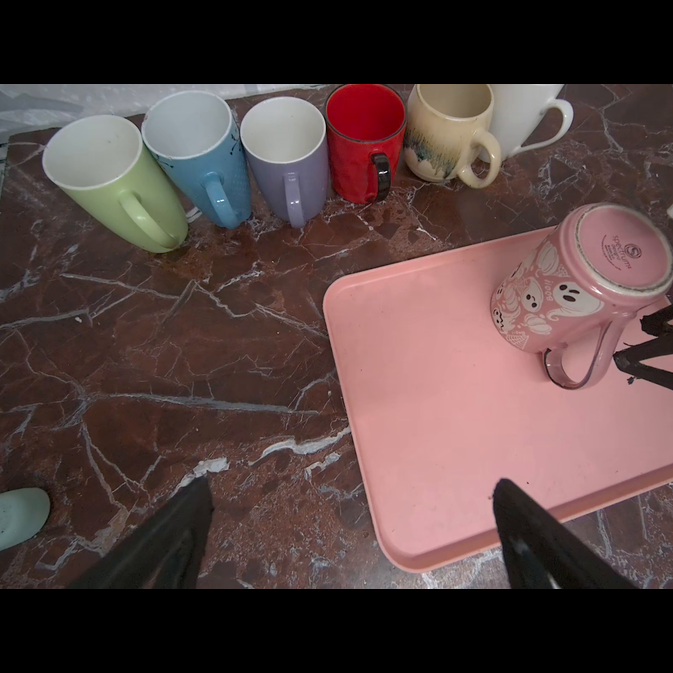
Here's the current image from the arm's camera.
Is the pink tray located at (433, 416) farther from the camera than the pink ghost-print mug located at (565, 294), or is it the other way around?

Farther: the pink tray

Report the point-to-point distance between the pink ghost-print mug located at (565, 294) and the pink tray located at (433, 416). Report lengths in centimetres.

Around 15.0 centimeters, point to point.

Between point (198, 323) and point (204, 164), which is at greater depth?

It's point (198, 323).

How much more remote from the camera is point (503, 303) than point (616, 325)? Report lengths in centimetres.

By about 7.9 centimeters.

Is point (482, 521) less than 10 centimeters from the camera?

No

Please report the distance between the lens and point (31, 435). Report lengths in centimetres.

Its depth is about 29.0 centimeters.

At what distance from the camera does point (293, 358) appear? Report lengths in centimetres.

I'd say 30.4 centimeters.

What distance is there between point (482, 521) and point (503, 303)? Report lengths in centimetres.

They're about 19.6 centimeters apart.

